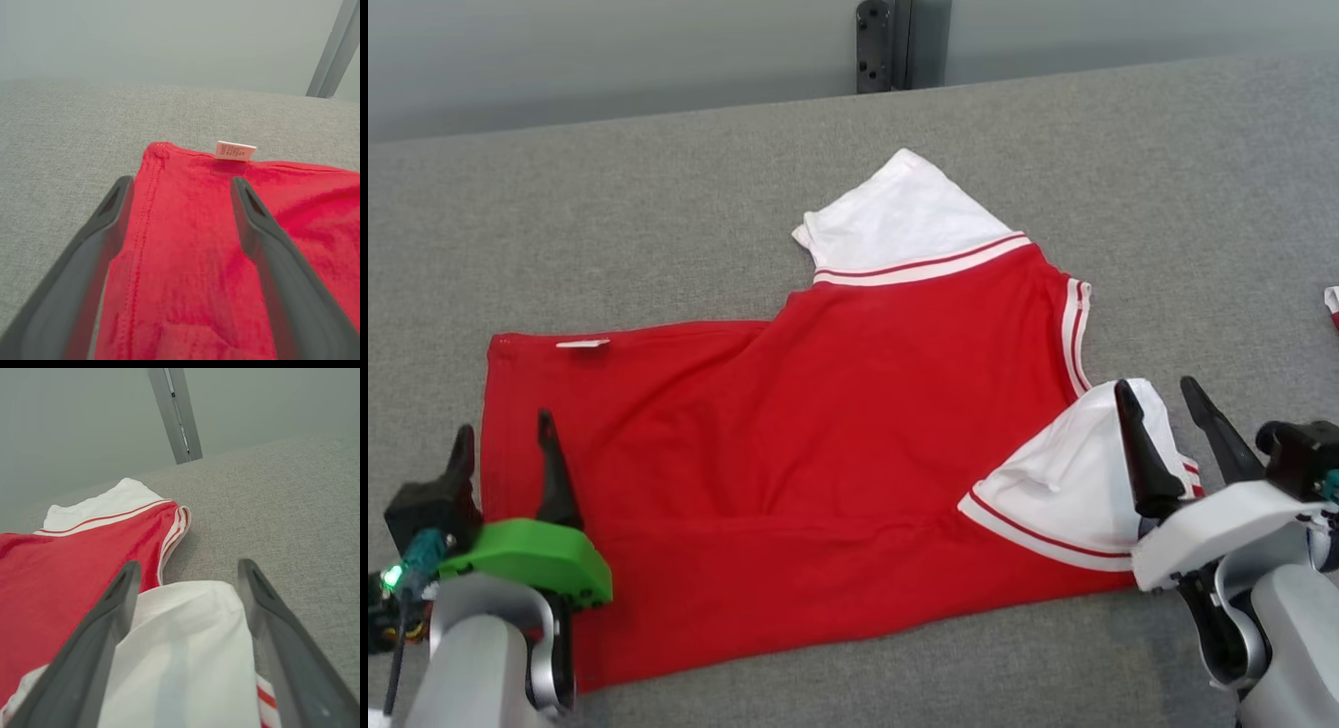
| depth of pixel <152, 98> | 29.2 cm |
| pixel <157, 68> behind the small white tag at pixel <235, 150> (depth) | 41.0 cm |
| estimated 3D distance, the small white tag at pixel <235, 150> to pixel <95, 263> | 14.2 cm |
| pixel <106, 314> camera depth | 12.3 cm |
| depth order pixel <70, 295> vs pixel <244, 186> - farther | Pixel <244, 186> |
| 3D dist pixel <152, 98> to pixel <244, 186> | 22.7 cm |
